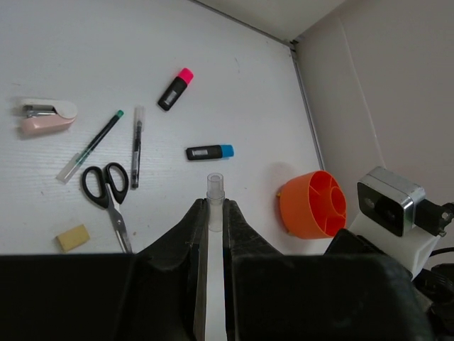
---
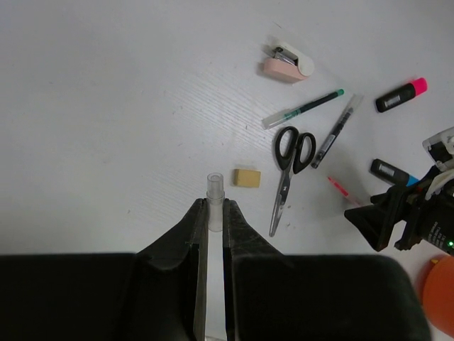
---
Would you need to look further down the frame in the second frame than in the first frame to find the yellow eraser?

no

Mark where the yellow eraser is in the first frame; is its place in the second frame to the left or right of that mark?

right

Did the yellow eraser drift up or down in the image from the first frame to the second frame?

up

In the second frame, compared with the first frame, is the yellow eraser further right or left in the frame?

right

